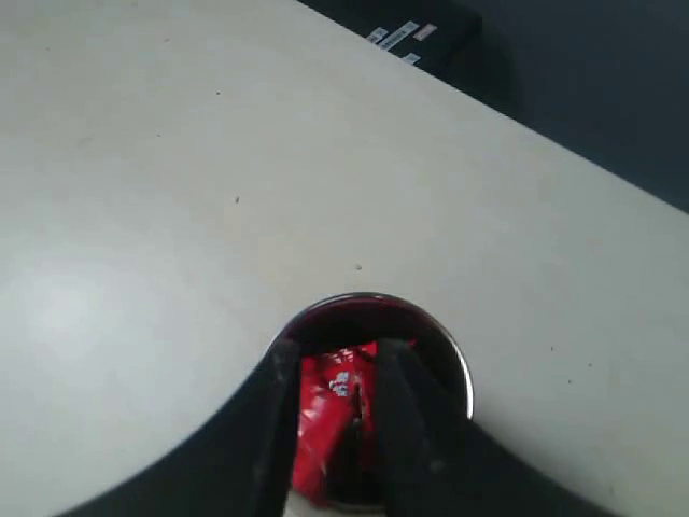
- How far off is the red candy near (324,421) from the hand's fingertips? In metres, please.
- about 0.033 m
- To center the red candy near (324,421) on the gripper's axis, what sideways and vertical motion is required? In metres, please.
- left 0.004 m, down 0.027 m
